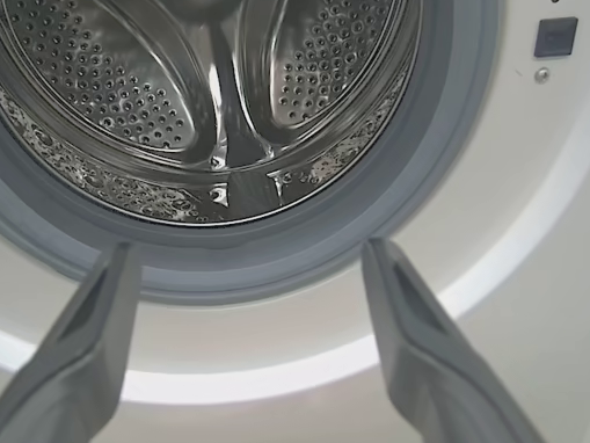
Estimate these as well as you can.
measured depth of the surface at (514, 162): 34.9 cm
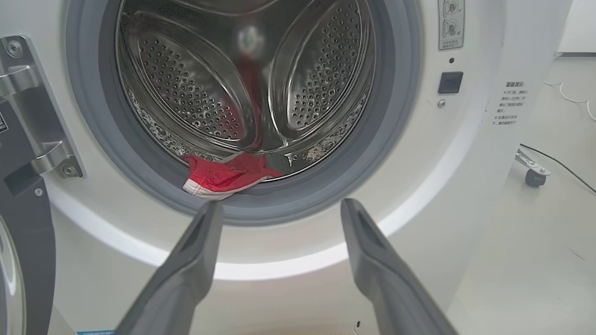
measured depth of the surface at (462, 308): 60.1 cm
